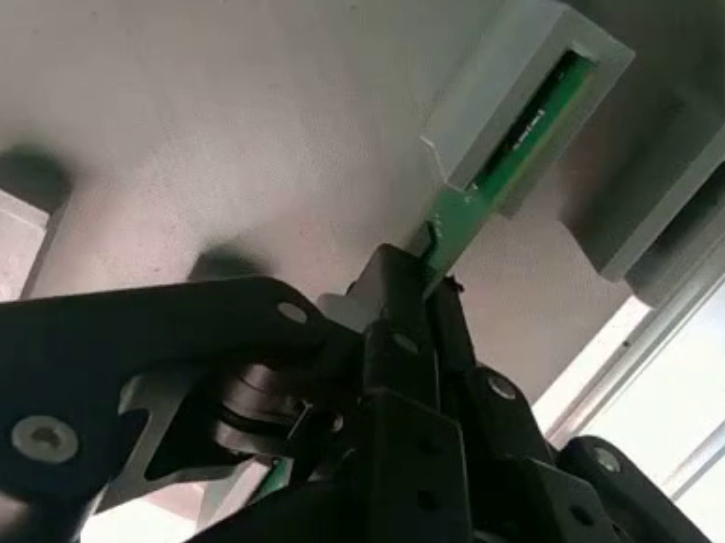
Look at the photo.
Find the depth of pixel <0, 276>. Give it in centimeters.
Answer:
Roughly 15.8 cm.
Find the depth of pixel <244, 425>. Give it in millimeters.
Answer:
Roughly 112 mm.
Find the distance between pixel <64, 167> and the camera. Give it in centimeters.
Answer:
Roughly 15.8 cm.
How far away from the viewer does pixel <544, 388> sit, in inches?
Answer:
Roughly 7.2 in.
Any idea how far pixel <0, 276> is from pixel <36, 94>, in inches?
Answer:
Roughly 1.5 in.
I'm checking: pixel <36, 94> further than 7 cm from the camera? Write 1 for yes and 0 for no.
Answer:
1
